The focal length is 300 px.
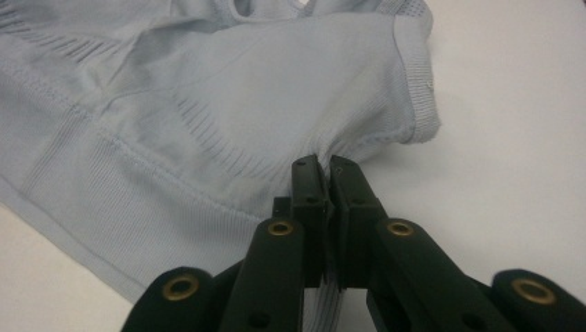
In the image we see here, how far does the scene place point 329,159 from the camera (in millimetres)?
117

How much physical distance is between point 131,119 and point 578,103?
11.36 inches

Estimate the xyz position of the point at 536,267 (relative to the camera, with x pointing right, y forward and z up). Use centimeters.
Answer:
(11.9, 14.5, -5.0)

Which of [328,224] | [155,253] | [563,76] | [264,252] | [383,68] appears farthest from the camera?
[563,76]

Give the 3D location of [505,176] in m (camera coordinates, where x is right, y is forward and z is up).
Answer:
(0.124, 0.174, -0.006)

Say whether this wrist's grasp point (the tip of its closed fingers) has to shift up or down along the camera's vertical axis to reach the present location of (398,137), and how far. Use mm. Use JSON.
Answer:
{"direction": "up", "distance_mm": 19}

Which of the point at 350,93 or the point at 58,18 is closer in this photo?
the point at 350,93

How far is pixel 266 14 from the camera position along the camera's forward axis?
8.46 inches

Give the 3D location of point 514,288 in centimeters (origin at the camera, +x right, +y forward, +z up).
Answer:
(4.1, 5.5, -2.3)

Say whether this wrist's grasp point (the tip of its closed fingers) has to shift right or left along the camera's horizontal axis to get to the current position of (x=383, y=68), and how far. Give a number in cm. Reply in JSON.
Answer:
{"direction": "right", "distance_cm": 3.6}

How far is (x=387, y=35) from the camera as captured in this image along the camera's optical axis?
167 millimetres

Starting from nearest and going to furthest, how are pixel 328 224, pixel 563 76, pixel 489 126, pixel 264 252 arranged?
pixel 264 252 → pixel 328 224 → pixel 489 126 → pixel 563 76

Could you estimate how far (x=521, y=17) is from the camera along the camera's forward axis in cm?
26.9

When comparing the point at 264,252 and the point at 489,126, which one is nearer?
the point at 264,252

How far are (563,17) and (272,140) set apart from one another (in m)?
0.31

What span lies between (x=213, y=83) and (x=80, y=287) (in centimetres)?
12.1

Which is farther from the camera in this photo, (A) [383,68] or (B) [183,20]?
(B) [183,20]

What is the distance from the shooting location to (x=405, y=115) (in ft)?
0.45

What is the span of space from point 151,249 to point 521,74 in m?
0.27

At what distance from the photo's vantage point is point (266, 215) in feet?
0.39

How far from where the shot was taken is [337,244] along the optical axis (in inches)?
3.17

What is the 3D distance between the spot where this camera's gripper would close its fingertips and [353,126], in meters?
0.03

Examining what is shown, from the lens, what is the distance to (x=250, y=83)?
0.535ft

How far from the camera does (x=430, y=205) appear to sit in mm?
164

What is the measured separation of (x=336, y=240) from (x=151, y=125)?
12.5 centimetres

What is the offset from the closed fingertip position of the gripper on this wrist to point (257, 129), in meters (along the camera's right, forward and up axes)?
(-0.026, 0.034, 0.024)

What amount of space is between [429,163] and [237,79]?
0.401 ft
